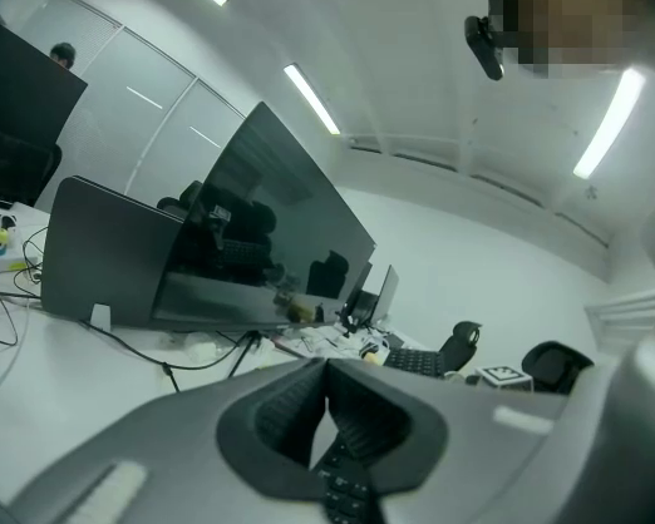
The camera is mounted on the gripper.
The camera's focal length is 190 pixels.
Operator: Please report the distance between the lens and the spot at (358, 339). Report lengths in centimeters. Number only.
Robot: 96.2
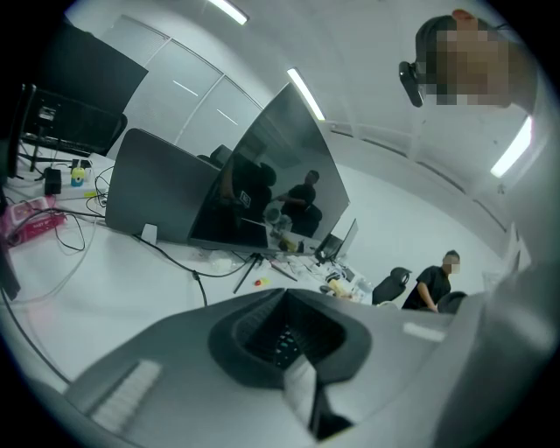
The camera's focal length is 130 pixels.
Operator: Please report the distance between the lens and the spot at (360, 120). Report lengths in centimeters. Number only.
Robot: 234.3
